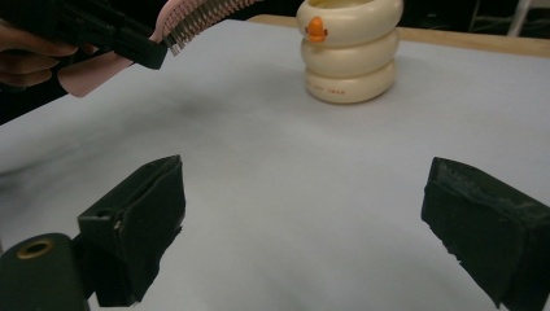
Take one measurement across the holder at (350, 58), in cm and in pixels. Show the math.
Real size: about 9.2 cm
Edge pixels: (301, 51), (394, 51)
Size in the image = 394 - 301 = 93 px
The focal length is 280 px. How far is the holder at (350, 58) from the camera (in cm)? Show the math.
Depth = focal length * real size / size in the image = 280 * 9.2 / 93 = 27.7 cm
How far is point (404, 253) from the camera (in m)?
0.177
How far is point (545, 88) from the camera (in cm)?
26.6
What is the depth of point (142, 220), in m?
0.068
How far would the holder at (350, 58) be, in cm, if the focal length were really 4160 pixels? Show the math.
Depth = focal length * real size / size in the image = 4160 * 9.2 / 93 = 411.5 cm
